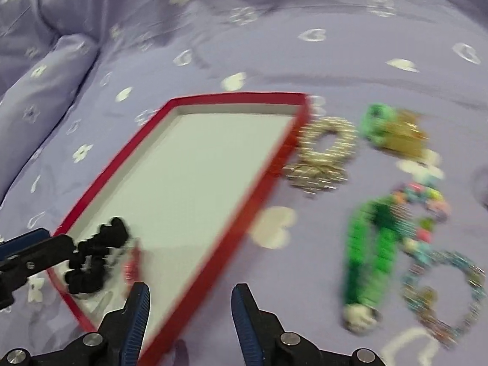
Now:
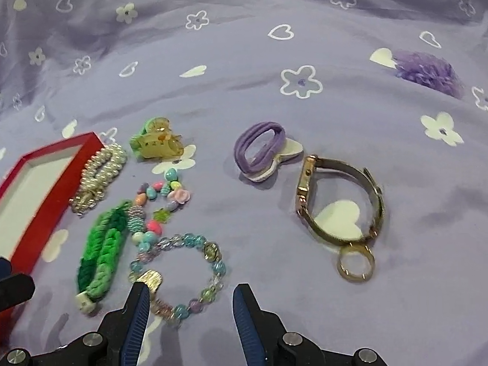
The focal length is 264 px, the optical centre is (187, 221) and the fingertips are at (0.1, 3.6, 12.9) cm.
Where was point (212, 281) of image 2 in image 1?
[473, 306]
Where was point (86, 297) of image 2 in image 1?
[370, 313]
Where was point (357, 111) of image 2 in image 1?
out of view
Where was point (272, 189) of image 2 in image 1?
out of view
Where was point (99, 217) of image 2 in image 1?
[354, 207]
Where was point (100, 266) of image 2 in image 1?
[379, 274]
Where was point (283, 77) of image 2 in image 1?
out of view
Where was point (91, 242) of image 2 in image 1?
[359, 240]
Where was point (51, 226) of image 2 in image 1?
[258, 199]
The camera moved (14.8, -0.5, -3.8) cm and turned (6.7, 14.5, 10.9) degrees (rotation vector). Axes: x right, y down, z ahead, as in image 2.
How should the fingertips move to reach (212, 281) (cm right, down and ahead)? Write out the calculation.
Match in image 1: (473, 306)
Lens distortion: too large to triangulate
Depth by eye: about 15.6 cm
Right of the camera = (x - centre x) * depth / focal length = (212 - 187) * 15.6 / 264 = 1.5 cm
Down from the camera = (y - centre y) * depth / focal length = (281 - 221) * 15.6 / 264 = 3.5 cm
Offset = (right, down, depth) - fingertips = (1.5, 3.5, 15.6) - (0.1, 3.6, 12.9) = (1.4, -0.1, 2.7) cm
Between the fingers? no
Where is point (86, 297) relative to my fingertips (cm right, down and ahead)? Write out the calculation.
Match in image 1: (370, 313)
Lens distortion: too large to triangulate
Depth by eye: about 16.8 cm
Right of the camera: about -7.0 cm
Down from the camera: about 5.2 cm
Offset = (right, down, depth) - fingertips = (-7.0, 5.2, 16.8) - (0.1, 3.6, 12.9) = (-7.1, 1.6, 3.9) cm
Between the fingers? no
